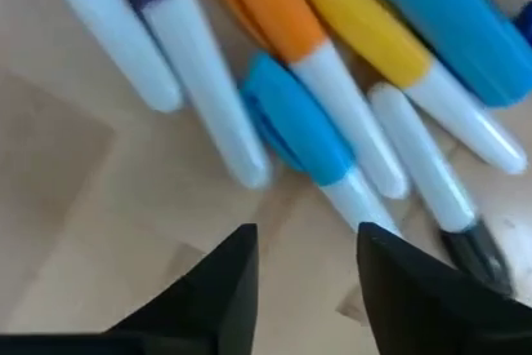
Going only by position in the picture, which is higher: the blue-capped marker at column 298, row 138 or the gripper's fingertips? the blue-capped marker at column 298, row 138
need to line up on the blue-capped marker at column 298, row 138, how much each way 0.5 centimetres left / 2.6 centimetres up
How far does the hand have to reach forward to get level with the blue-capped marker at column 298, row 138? 1.0 centimetres
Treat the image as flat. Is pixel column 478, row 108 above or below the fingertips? above
